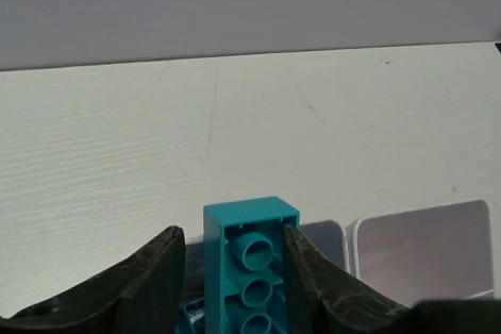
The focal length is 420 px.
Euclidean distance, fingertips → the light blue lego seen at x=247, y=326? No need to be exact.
0.04 meters
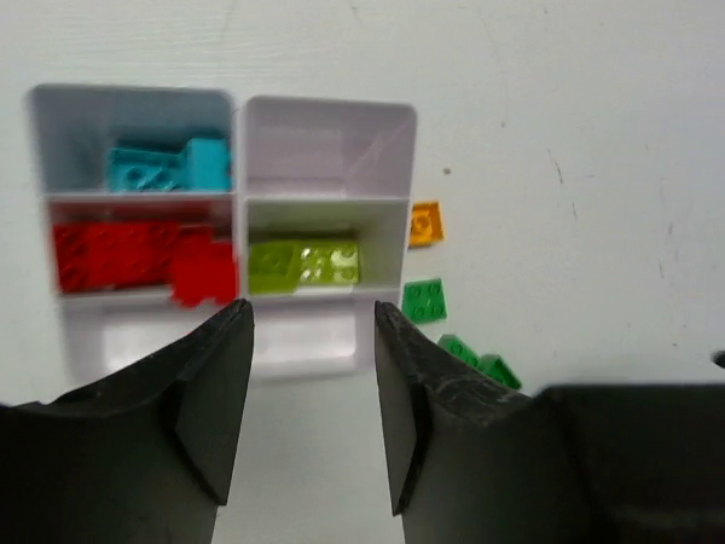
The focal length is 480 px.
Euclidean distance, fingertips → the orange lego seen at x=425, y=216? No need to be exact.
0.24 meters
